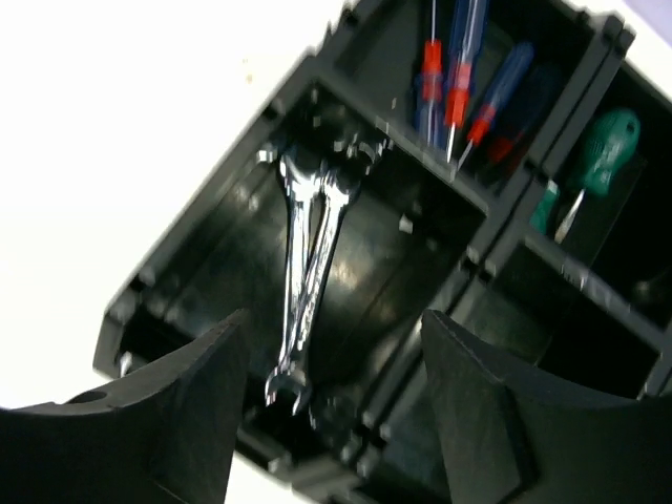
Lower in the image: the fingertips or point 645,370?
point 645,370
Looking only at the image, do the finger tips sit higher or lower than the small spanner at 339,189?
lower
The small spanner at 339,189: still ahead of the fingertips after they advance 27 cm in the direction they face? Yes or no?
no
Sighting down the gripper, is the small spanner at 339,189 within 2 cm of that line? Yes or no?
no
